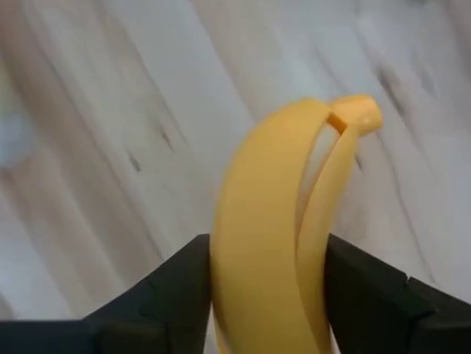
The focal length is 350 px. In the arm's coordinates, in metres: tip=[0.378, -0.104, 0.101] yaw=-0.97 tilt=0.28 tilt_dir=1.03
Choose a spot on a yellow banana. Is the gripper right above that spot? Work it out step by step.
Yellow banana: pixel (275, 227)
Going straight down, the gripper lands at: (264, 246)
Error right in the picture ~ 0.003 m
Error up in the picture ~ 0.012 m
Picture right, in the arm's axes = (cos(yaw), sin(yaw)) = (cos(-0.97), sin(-0.97)) = (0.565, -0.825)
Picture up, in the arm's axes = (-sin(yaw), cos(yaw)) = (0.825, 0.565)
Move = error right * picture right + error up * picture up = 0.003 * (0.565, -0.825) + 0.012 * (0.825, 0.565) = (0.012, 0.004) m
Goal = tip + move = (0.378, -0.104) + (0.012, 0.004) = (0.390, -0.100) m
Distance to move = sqrt(0.012**2 + 0.004**2) = 0.013 m
Lined up (within 0.02 m)? 0.013 < 0.02, so yes
